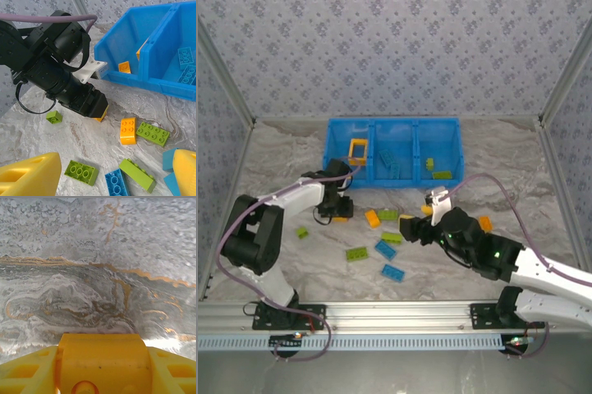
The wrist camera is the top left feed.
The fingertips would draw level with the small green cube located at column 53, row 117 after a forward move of 0.31 meters.
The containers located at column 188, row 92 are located 0.27 meters from the end effector's fingertips.
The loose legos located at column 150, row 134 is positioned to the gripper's right.
